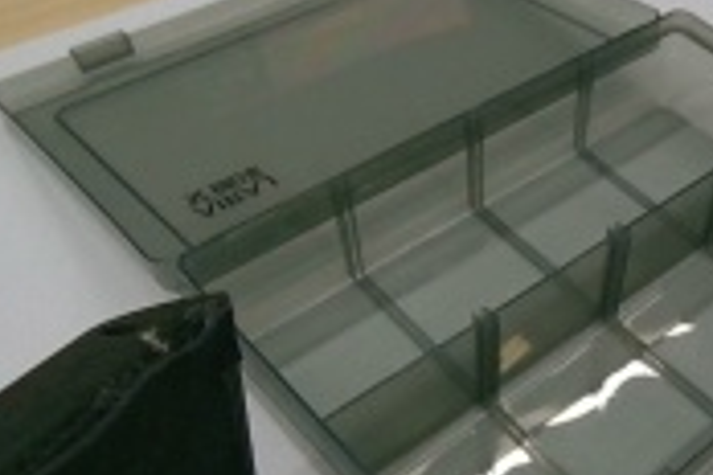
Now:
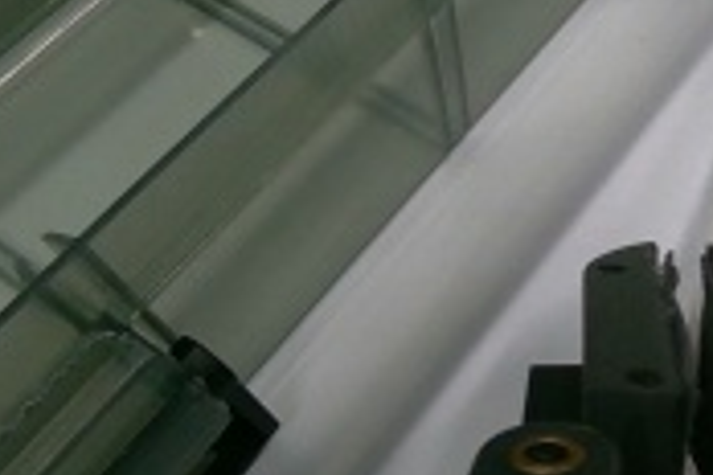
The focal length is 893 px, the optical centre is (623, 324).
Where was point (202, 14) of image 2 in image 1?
[634, 352]
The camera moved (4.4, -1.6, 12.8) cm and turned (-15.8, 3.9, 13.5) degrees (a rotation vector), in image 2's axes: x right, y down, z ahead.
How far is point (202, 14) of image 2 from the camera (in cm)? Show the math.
Same point in image 1: (634, 352)
Lens distortion: small
Without the rotation = (634, 352) rotated by (15.8, -3.9, -13.5) degrees = (550, 107)
Disparity in x = 550 - 202 = 348 px
Pixels from centre = 550 - 623 = -73 px
Depth = (focal length * move right - pixels from centre * move ahead) / disparity = (893 * 4.4 - (-73) * 12.8) / 348 = (3929.2 - (-934.4)) / 348 = 4863.6 / 348 = 14.0 cm
